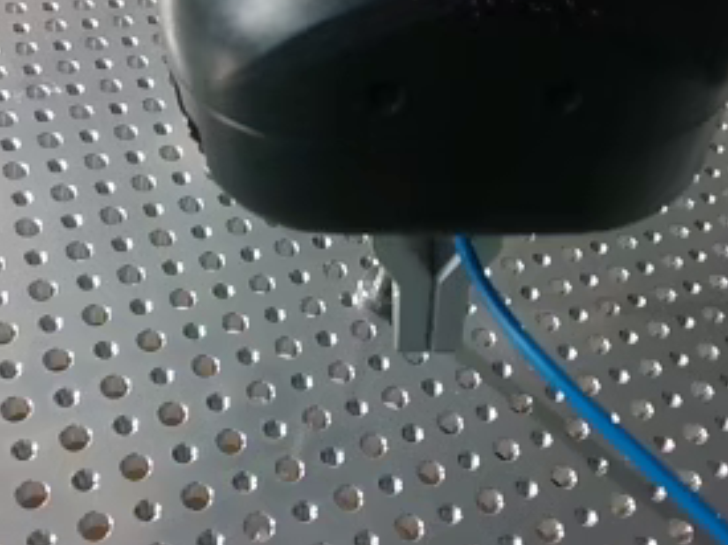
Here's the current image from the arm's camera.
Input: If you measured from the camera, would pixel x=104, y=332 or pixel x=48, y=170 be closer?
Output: Pixel x=104, y=332.
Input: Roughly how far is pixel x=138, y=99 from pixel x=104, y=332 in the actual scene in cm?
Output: Approximately 12 cm.
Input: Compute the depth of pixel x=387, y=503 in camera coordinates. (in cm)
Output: Approximately 24 cm.
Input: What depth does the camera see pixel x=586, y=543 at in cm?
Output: Approximately 25 cm.
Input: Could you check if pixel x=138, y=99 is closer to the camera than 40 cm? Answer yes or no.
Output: Yes.
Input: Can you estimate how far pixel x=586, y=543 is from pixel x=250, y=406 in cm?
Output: Approximately 11 cm.
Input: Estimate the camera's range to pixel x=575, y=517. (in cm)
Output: Approximately 25 cm.
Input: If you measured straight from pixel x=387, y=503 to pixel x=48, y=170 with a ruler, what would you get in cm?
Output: Approximately 17 cm.
